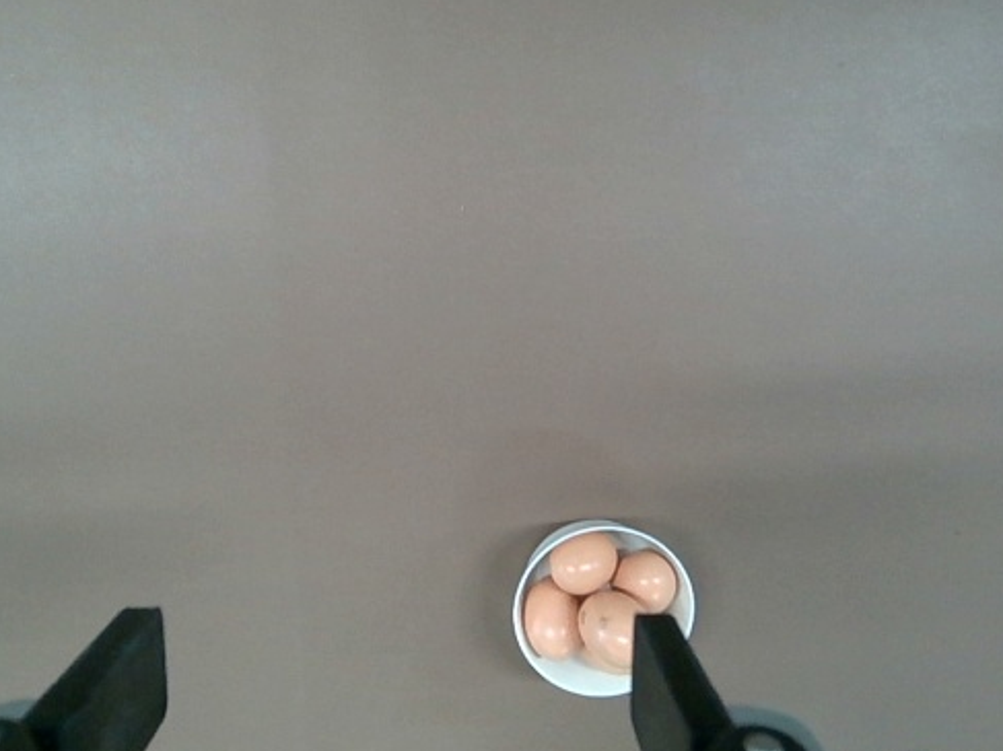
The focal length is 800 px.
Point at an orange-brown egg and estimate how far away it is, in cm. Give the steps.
Position in the image: (546, 610)
Opposite edges: (551, 581), (551, 657)
Size in the image = 657 − 581 = 76 px
True size ≈ 4.7 cm
Depth = focal length × true size ÷ size in the image = 800 × 4.7 ÷ 76 = 49.5 cm
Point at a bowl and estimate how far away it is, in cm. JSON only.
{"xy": [573, 675], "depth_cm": 52.2}
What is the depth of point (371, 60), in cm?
51.6
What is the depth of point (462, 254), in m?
0.53
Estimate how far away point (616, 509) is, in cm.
55.8
